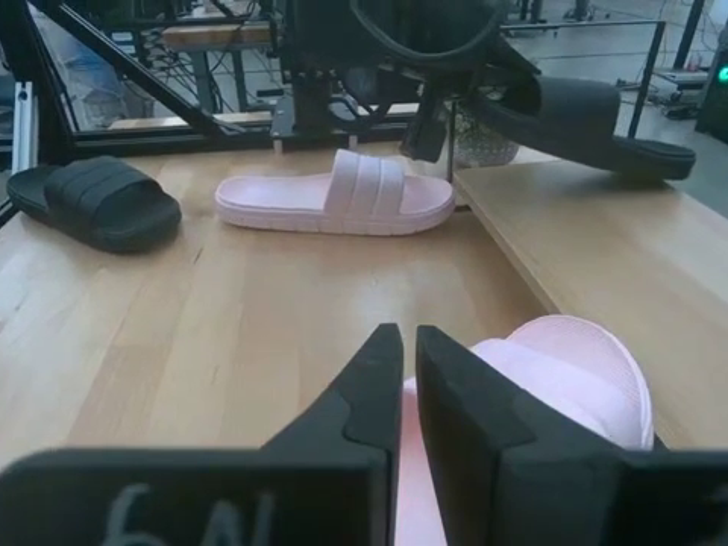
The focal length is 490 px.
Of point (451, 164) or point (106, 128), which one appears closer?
point (451, 164)

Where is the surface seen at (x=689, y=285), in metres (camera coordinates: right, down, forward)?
(0.228, 0.009, 0.341)

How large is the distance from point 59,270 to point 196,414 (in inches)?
9.94

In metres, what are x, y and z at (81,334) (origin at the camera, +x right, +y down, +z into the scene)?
(-0.225, 0.049, 0.390)

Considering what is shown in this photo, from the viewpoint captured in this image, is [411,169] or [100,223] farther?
[411,169]

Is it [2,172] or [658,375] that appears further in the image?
[2,172]

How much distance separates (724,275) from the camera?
1.144ft

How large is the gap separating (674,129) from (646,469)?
155.39 inches

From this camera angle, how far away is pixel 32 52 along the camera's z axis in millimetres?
650

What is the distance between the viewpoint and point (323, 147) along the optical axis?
715 mm

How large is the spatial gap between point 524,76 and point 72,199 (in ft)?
1.44

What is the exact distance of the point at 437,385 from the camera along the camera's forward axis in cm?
8.8

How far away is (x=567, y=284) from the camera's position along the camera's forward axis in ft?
1.14

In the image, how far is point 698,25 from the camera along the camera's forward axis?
136.96 inches

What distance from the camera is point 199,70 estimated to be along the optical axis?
7.412ft

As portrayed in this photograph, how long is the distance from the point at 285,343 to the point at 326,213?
0.16 m

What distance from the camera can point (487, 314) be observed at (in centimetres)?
39.4

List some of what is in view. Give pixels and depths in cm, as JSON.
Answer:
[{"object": "slide", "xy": [587, 125], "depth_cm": 42.6}]
